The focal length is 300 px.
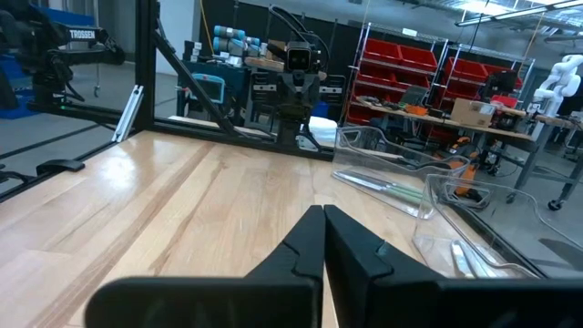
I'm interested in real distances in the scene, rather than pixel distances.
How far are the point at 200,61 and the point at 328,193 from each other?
9.679 ft

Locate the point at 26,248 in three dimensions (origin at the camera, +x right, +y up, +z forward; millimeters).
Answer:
(-270, -84, 297)

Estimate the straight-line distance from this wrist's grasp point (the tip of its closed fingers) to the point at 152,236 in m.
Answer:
0.311

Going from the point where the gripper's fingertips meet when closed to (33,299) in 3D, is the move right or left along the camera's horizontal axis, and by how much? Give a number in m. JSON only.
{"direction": "left", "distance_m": 0.231}

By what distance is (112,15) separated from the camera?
154.25 inches

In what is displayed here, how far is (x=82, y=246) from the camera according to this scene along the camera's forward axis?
0.315m

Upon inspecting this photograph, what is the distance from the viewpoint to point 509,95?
3.818 metres

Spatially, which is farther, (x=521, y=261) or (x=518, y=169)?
(x=518, y=169)

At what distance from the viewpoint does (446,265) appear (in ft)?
1.390

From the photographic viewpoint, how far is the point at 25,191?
1.249ft

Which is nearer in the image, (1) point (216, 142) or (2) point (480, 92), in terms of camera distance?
(1) point (216, 142)

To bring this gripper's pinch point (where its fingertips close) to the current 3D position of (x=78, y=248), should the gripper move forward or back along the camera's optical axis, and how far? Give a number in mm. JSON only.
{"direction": "forward", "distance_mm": 202}

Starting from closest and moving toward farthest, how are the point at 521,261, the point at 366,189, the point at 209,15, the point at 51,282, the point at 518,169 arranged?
1. the point at 51,282
2. the point at 521,261
3. the point at 366,189
4. the point at 209,15
5. the point at 518,169

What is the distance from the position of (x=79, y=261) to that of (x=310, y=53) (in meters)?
0.478

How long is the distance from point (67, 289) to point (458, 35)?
545.6cm

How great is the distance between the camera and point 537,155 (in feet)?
10.321

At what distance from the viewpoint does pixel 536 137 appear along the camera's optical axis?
10.208 ft

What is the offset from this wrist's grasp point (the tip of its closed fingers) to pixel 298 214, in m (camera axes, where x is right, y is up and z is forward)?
(-0.002, -0.060, 0.365)

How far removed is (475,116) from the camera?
307.2cm

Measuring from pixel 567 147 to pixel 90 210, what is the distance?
513.2 centimetres

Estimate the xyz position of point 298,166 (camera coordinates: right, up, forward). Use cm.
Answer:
(1.2, -0.1, 67.1)

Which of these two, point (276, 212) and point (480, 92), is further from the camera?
point (480, 92)

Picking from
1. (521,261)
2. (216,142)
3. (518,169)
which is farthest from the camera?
(518,169)

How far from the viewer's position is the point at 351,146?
0.719m

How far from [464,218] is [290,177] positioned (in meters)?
0.355

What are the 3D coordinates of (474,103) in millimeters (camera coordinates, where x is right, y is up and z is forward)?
(1888, 648, 3058)

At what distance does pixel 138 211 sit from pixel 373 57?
4.103 m
